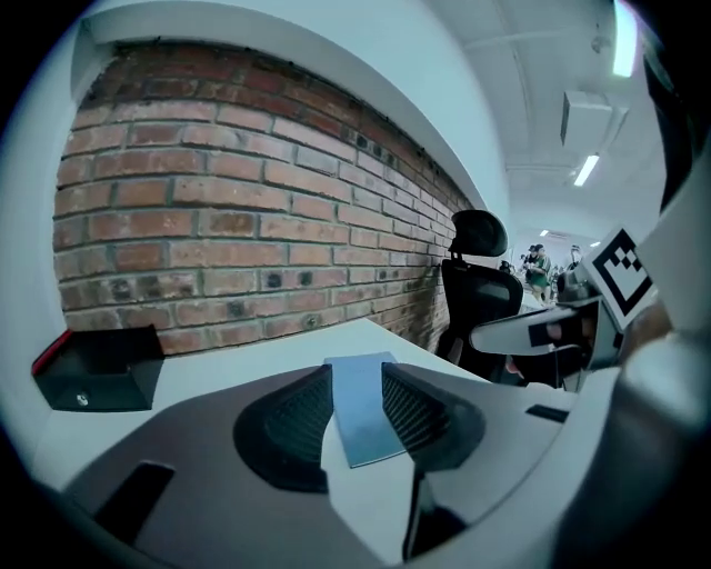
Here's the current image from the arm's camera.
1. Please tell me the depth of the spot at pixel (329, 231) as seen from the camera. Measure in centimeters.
42 centimeters
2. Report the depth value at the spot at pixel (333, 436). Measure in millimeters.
176 millimeters
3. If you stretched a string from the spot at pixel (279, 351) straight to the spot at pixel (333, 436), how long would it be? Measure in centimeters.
22 centimeters
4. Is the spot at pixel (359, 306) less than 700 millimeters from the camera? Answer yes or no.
Yes
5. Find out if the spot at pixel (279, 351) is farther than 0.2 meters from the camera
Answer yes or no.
Yes
